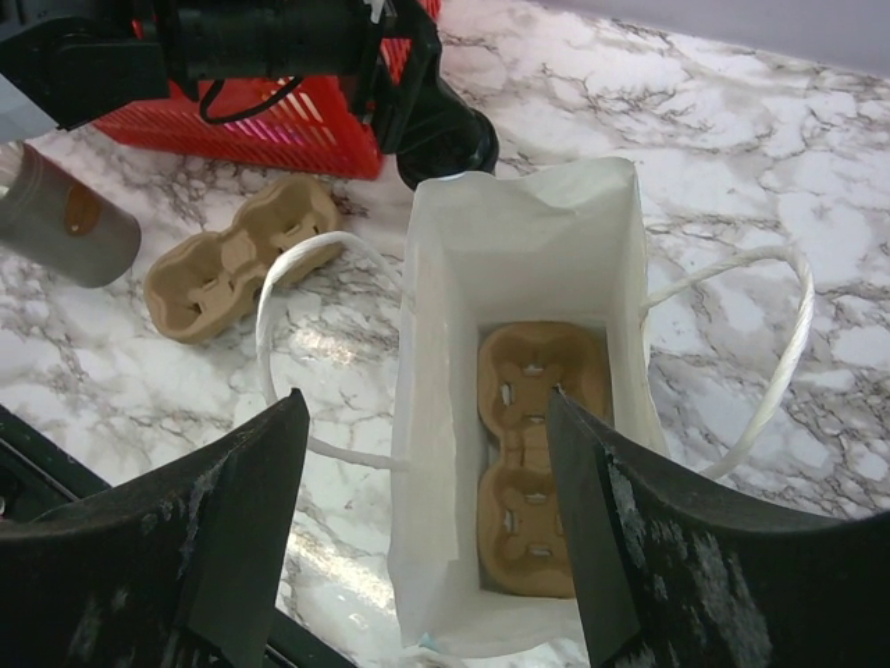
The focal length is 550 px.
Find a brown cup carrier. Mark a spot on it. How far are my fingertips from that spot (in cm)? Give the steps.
Where the fingertips would meet: at (426, 409), depth ≈ 14.9 cm
Brown cup carrier: at (205, 284), depth ≈ 59.1 cm
Forward = object depth - fingertip depth = 59.1 - 14.9 = 44.2 cm
Right of the fingertips ≈ -25.9 cm
Down from the fingertips ≈ -7.7 cm
Distance = √(forward² + right² + down²) = √(44.2² + (-25.9)² + (-7.7)²) = 51.8 cm
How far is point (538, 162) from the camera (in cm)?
57.7
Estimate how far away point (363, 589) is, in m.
0.478
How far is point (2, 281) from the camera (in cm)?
68.9
